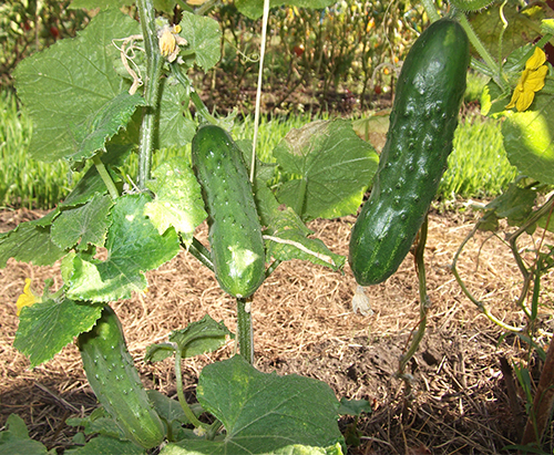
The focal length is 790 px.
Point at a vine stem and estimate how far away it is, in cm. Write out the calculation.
Position in the image: (422, 304)
Endpoints: (407, 389), (427, 216)
Apparent size = sqrt((427 - 407)^2 + (389 - 216)^2) = 174 px
True size ≈ 13.0 cm
Depth = focal length * true size / apparent size = 790 * 13.0 / 174 = 59.0 cm
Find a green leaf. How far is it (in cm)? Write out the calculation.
Position in the image: (73, 85)
Endpoints: (33, 156), (115, 10)
Apparent size = sqrt((115 - 33)^2 + (156 - 10)^2) = 167 px
True size ≈ 10.7 cm
Depth = focal length * true size / apparent size = 790 * 10.7 / 167 = 50.6 cm
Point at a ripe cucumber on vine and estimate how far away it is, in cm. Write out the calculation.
Position in the image: (411, 151)
Endpoints: (369, 283), (453, 20)
Apparent size = sqrt((453 - 369)^2 + (283 - 20)^2) = 276 px
True size ≈ 15.7 cm
Depth = focal length * true size / apparent size = 790 * 15.7 / 276 = 44.9 cm
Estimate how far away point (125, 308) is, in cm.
80.6
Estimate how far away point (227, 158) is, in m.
0.47
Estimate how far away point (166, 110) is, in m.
0.51
